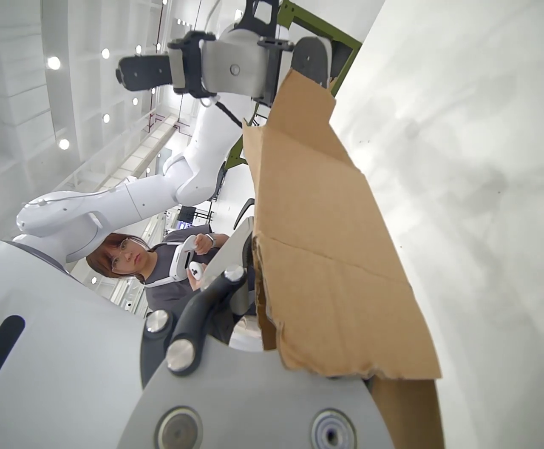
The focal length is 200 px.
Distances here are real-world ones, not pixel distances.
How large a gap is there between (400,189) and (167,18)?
324.90 inches

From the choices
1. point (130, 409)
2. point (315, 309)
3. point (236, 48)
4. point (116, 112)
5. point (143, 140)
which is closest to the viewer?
point (315, 309)

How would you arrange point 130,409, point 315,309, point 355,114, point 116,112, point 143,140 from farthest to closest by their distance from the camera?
point 143,140 → point 116,112 → point 355,114 → point 130,409 → point 315,309

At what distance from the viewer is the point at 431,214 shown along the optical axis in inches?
9.12

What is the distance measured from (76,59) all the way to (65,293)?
18.834 ft

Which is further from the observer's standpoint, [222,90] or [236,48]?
[222,90]

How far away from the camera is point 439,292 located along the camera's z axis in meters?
0.204

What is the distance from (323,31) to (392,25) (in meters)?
0.403

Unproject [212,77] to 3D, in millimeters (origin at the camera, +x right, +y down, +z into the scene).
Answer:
(-45, -118, 175)

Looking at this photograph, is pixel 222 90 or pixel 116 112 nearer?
pixel 222 90

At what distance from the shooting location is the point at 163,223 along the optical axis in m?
5.609

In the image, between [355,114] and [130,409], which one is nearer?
[130,409]

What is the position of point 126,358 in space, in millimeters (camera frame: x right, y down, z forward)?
(-203, 217, 280)

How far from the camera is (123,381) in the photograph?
0.855 feet

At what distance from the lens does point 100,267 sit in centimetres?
74.3

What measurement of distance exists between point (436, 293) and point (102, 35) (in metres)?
6.608

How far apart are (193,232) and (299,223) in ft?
3.448

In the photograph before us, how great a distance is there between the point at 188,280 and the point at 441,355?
83.5 cm

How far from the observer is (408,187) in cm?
27.0

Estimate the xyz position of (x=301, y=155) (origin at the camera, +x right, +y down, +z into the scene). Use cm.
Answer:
(2.1, -3.2, 11.4)

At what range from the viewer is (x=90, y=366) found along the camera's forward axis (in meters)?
0.244

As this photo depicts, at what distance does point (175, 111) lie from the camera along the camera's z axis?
6.530 meters

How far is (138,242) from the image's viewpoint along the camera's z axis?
845mm
